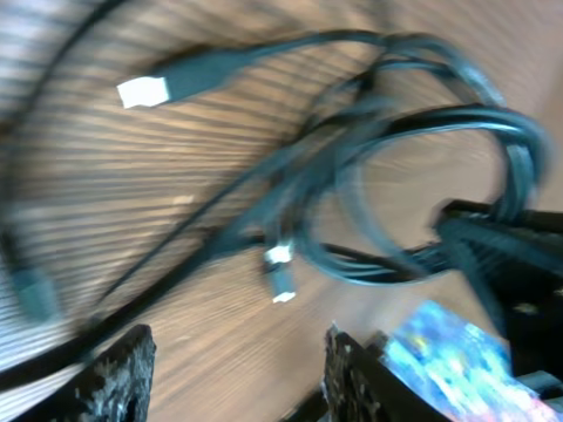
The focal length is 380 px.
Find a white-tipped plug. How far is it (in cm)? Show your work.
Position in the image: (144, 90)
Edges: (119, 97), (167, 87)
Apparent size = sqrt((167 - 119)^2 + (97 - 87)^2) = 49 px
Physical size ≈ 1.5 cm
Distance from the camera = focal length * physical size / apparent size = 380 * 1.5 / 49 = 11.6 cm
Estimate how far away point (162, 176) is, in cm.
12.9
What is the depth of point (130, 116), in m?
0.110
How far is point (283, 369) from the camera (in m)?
0.329
